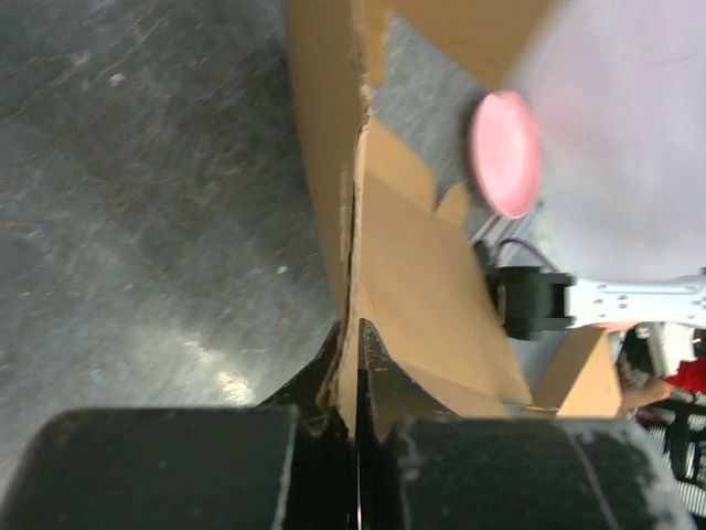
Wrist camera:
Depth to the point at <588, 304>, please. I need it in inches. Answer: 19.5 in
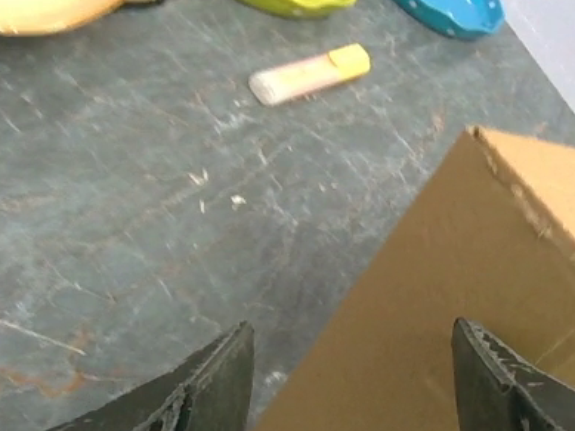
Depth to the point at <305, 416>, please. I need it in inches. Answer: 8.4 in
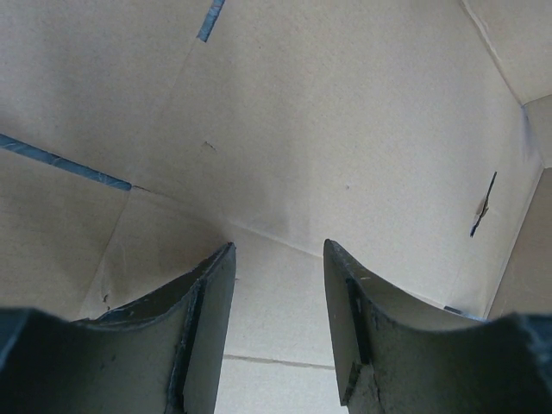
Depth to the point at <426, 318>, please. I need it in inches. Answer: 2.8 in
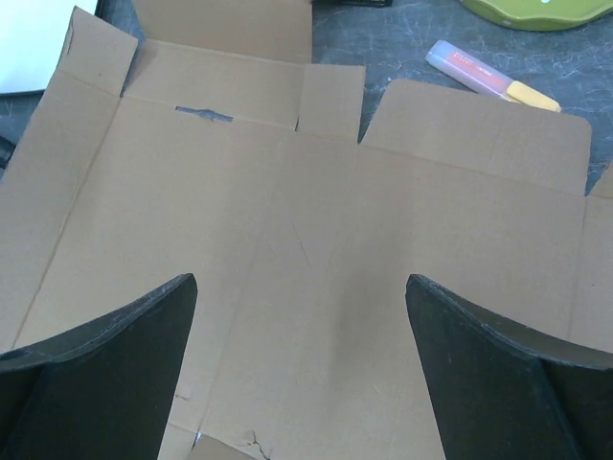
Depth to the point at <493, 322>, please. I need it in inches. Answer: 3.7 in
